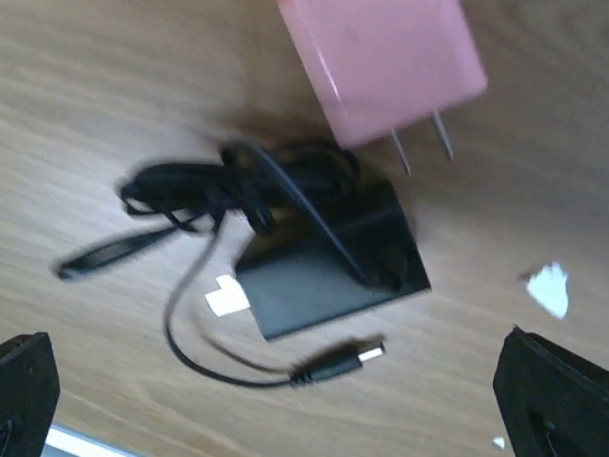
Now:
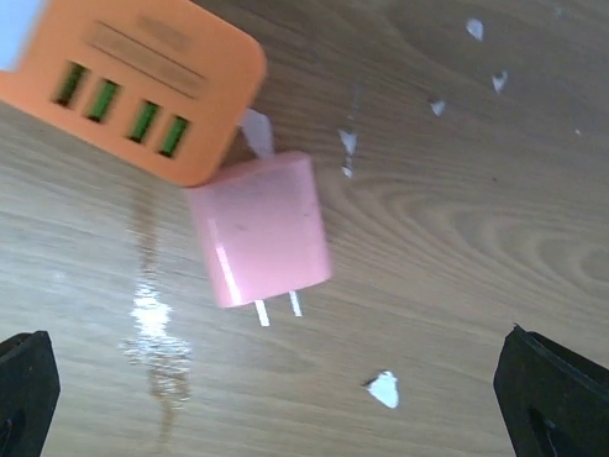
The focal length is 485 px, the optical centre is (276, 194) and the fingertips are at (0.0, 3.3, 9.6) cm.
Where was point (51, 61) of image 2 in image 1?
out of view
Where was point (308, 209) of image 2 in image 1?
out of view
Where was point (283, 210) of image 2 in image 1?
[406, 1]
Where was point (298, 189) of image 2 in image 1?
out of view
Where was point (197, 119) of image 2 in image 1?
out of view
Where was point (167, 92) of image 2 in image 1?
out of view
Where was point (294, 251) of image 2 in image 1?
[429, 56]
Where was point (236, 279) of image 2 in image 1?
[350, 101]
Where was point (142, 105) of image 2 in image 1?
out of view
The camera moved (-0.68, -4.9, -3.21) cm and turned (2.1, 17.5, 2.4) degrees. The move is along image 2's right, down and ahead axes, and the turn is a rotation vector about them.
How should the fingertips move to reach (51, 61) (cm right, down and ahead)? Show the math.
In image 1: out of view, so can't triangulate
Depth by eye ≈ 13.0 cm
Right of the camera = (x − centre x) × depth / focal length = (51 − 276) × 13.0 / 485 = -6.0 cm
Down from the camera = (y − centre y) × depth / focal length = (61 − 194) × 13.0 / 485 = -3.6 cm
Offset = (right, down, depth) − fingertips = (-6.0, -3.6, 13.0) − (0.0, 3.3, 9.6) = (-6.0, -6.9, 3.4) cm
Would closing now pinch that exact spot? no
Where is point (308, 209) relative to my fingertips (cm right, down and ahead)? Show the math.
In image 1: out of view, so can't triangulate
Depth by eye ≈ 15.5 cm
Right of the camera = (x − centre x) × depth / focal length = (308 − 276) × 15.5 / 485 = 1.0 cm
Down from the camera = (y − centre y) × depth / focal length = (209 − 194) × 15.5 / 485 = 0.5 cm
Offset = (right, down, depth) − fingertips = (1.0, 0.5, 15.5) − (0.0, 3.3, 9.6) = (1.0, -2.8, 5.9) cm
Would closing now pinch that exact spot? no
